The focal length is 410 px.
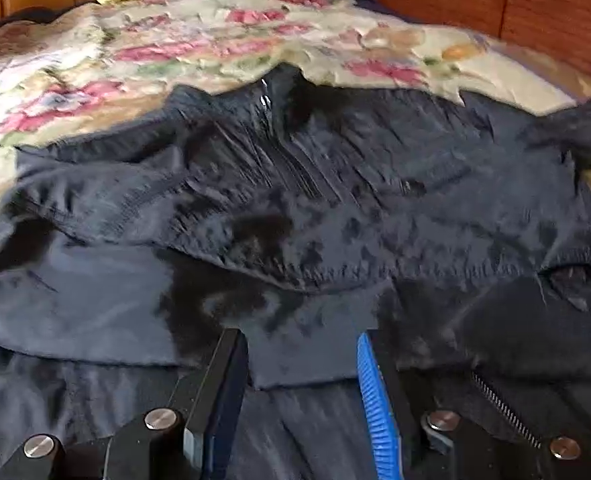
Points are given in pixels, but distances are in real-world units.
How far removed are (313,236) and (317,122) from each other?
179 mm

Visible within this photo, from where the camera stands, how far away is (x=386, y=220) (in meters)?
0.295

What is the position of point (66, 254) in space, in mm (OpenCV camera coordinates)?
(-145, 9, 233)

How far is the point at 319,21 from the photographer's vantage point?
93.6 cm

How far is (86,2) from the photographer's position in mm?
1225

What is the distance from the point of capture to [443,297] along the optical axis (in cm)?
22.1

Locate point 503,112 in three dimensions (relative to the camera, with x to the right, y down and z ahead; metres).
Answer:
(0.226, -0.139, 0.394)

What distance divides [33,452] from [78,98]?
0.602 metres

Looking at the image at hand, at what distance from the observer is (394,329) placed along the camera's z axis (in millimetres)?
200

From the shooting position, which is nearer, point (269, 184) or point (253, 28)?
point (269, 184)

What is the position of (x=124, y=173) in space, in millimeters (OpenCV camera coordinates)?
(-131, -51, 295)

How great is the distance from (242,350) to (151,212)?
0.180 m

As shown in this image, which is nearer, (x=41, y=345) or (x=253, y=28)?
(x=41, y=345)

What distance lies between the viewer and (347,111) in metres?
0.436

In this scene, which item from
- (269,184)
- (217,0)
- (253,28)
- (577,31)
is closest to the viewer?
(269,184)

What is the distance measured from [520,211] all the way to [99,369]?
0.317m

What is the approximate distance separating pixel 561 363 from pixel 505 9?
3.513ft

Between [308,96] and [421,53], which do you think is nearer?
[308,96]

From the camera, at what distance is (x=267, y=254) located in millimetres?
249

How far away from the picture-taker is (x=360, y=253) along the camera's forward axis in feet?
0.865

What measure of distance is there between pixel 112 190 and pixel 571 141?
1.461ft

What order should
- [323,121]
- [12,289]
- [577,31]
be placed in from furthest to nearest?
[577,31] > [323,121] > [12,289]

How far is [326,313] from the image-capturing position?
0.214 metres
